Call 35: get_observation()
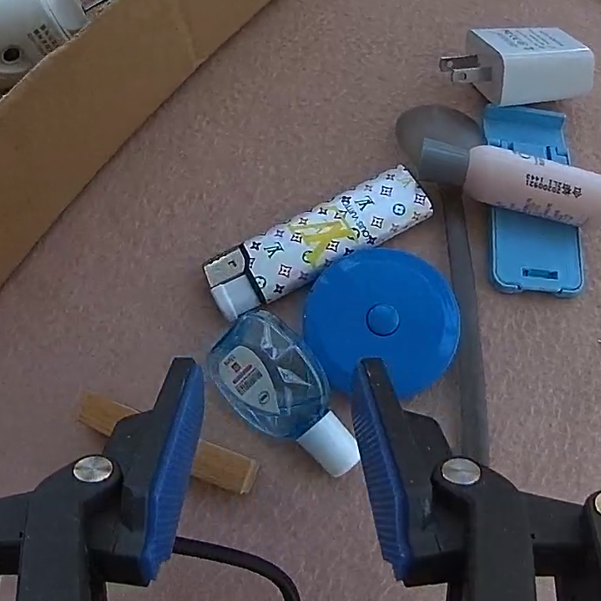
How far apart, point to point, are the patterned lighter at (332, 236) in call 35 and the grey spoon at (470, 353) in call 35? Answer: about 0.060 metres
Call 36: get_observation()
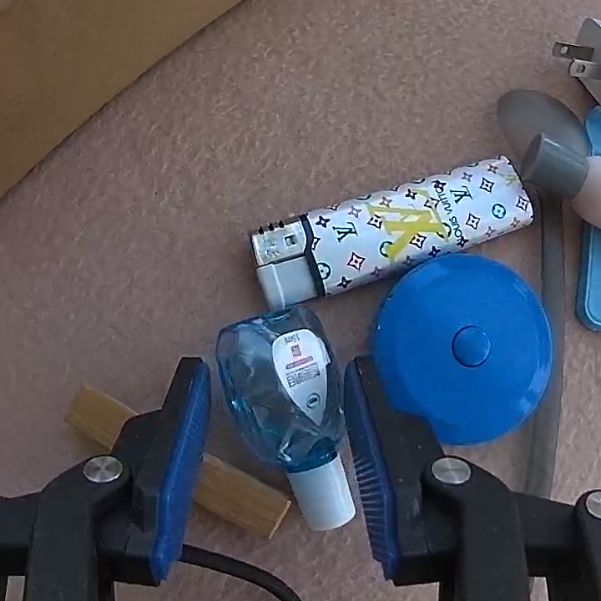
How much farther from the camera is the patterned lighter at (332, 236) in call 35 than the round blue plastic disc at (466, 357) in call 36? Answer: 0.053 metres
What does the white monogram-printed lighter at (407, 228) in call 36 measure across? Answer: about 0.022 metres
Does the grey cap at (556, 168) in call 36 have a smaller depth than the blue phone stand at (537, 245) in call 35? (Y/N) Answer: Y
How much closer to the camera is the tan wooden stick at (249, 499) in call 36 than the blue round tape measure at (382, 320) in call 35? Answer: 0.042 metres
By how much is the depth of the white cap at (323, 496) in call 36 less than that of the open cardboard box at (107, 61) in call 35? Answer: 0.061 metres
